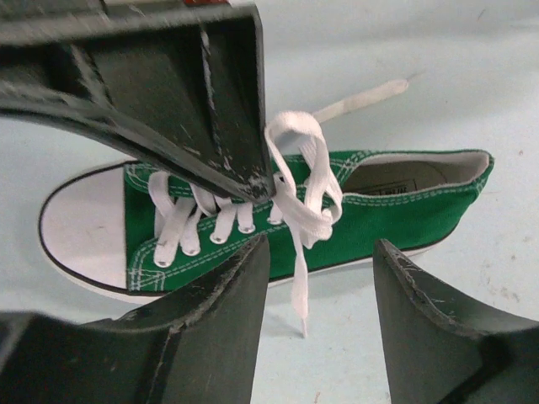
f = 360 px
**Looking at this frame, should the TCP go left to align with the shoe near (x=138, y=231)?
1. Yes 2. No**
1

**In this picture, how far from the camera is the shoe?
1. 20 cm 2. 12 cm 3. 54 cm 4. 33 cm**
1

